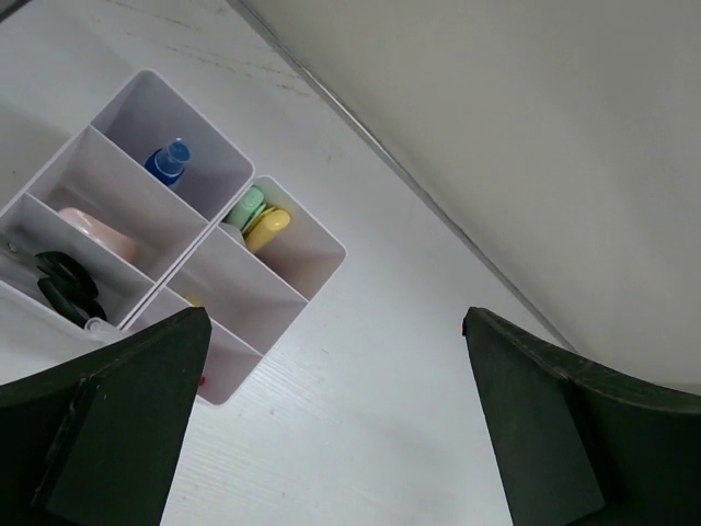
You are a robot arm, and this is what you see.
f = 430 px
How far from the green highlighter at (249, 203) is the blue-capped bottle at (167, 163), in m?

0.061 m.

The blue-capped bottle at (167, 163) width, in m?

0.020 m.

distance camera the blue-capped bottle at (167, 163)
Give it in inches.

11.1 in.

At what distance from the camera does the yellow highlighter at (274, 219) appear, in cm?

32.7 cm.

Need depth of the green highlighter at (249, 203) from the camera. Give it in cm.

31.5 cm.

